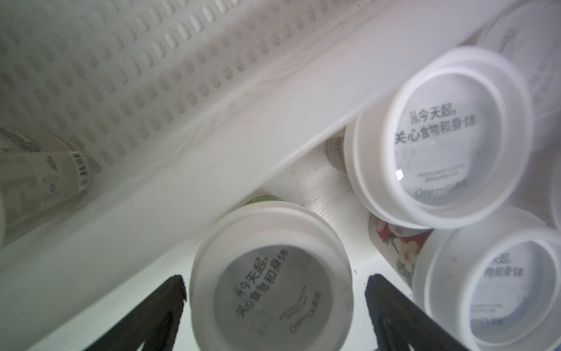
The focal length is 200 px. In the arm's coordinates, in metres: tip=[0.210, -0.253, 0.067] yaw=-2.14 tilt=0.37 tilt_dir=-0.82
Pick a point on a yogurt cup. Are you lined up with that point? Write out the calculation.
Yogurt cup: at (271, 287)
Where the gripper would land: (277, 284)
Offset right in the picture ≈ -0.003 m
Offset up in the picture ≈ 0.004 m
Picture right, in the arm's axes = (cos(yaw), sin(yaw)) = (cos(-2.14), sin(-2.14)) = (-0.539, -0.842)
Picture up, in the arm's axes = (-sin(yaw), cos(yaw)) = (0.842, -0.539)
Move = offset right × picture right + offset up × picture up = -0.003 × (-0.539, -0.842) + 0.004 × (0.842, -0.539) = (0.005, 0.000) m
Goal = tip + move = (0.210, -0.253) + (0.005, 0.000) = (0.215, -0.253) m
Distance to move = √(0.005² + 0.000²) = 0.005 m
Lined up (within 0.02 m)? 0.005 < 0.02, so yes
